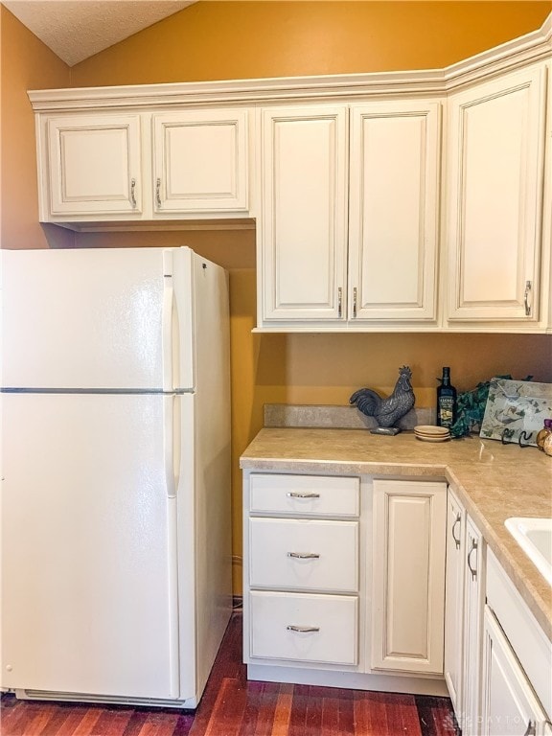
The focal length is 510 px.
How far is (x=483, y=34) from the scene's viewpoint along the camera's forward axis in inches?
86.0

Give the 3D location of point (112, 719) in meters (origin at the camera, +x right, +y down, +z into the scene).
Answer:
(-0.60, 1.28, 1.86)

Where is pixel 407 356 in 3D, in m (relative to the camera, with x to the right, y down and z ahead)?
(0.62, -0.06, 2.38)

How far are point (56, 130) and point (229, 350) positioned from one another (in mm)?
1211

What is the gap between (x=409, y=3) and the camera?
2.21 meters

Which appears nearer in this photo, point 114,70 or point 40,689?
point 40,689

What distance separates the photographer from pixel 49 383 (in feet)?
5.88

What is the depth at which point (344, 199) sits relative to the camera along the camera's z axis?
2061mm

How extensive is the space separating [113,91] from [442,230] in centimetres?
147

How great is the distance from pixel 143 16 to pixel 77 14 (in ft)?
0.98

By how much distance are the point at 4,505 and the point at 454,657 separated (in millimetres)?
1664

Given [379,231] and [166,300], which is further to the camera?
[379,231]

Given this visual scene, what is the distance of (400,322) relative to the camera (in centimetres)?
209

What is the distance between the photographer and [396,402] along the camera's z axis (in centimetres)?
227

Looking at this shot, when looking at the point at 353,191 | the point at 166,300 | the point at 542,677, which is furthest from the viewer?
the point at 353,191

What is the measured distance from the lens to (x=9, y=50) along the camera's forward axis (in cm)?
204

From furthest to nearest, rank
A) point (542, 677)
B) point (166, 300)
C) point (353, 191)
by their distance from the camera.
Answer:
point (353, 191) > point (166, 300) > point (542, 677)

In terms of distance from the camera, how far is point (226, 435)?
7.88 feet

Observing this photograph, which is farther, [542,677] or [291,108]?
[291,108]

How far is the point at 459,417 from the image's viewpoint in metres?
2.25

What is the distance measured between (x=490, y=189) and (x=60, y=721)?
8.25ft

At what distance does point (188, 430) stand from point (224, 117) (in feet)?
4.25

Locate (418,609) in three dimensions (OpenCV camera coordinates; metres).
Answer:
(0.53, 0.90, 1.90)
